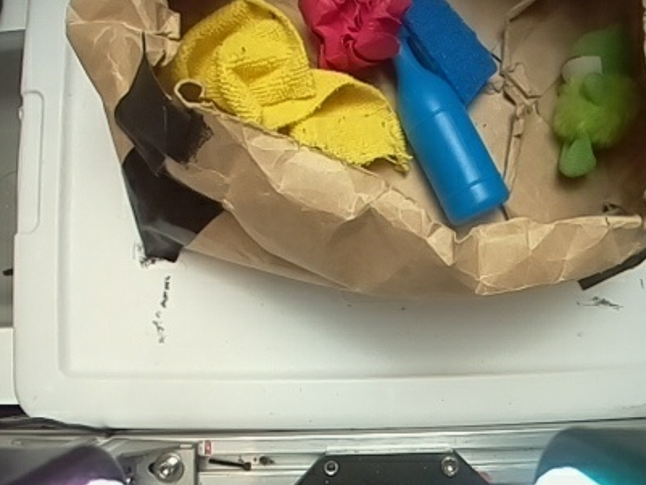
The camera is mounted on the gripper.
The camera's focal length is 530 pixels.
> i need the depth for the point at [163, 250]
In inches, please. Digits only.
11.8
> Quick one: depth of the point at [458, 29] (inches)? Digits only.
12.1
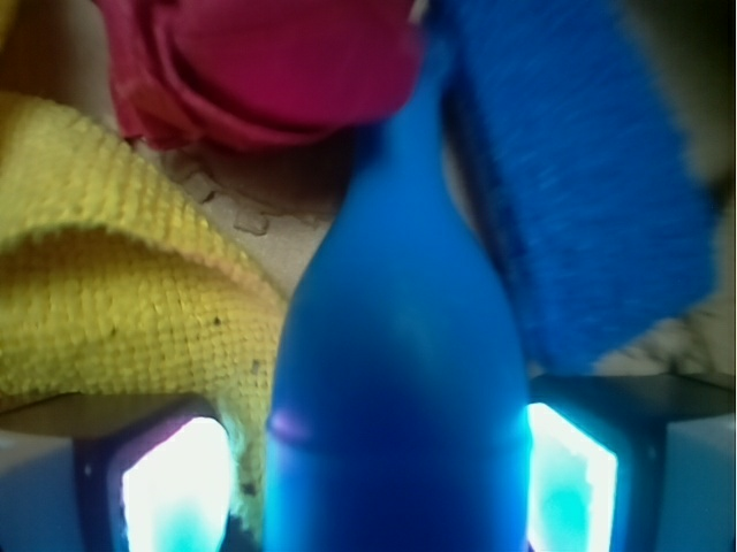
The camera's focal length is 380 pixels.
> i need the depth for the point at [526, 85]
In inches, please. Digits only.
3.1
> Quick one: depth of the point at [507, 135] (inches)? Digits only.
3.1
